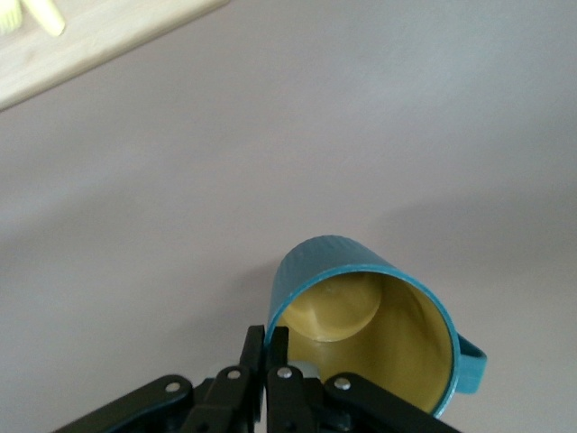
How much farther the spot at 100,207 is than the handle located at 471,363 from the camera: 21.9 centimeters.
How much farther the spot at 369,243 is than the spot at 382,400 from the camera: 26.3 centimeters.
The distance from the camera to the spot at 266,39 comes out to 34.6 centimeters.
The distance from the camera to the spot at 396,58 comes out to 33.8 centimeters.
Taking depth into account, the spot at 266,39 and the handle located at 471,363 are 32.6 centimeters apart.
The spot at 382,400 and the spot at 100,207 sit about 37.1 centimeters from each other.
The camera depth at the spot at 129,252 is 38.3 centimeters.
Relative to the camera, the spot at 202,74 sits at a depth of 35.5 centimeters.
